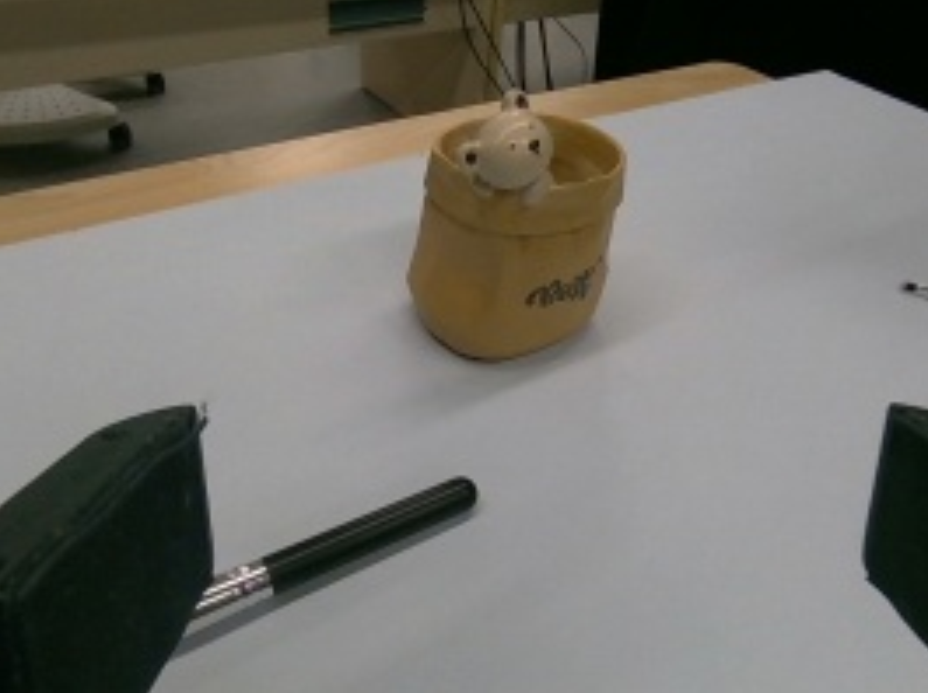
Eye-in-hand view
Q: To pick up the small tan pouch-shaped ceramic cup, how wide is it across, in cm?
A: 7.5 cm.
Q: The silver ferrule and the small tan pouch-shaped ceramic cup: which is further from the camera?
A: The small tan pouch-shaped ceramic cup.
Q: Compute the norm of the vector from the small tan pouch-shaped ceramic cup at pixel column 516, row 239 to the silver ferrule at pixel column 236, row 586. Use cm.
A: 15.4 cm.
